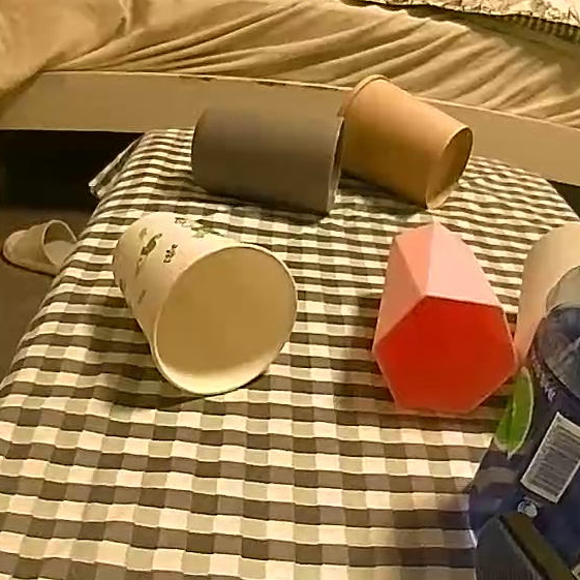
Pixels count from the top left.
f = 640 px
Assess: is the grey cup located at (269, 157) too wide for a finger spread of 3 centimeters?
Yes
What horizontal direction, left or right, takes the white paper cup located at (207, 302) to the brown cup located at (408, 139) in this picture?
Right
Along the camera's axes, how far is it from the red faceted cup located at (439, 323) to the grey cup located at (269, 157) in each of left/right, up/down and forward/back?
Left by 6.1 centimeters, up by 11.6 centimeters and forward by 15.7 centimeters
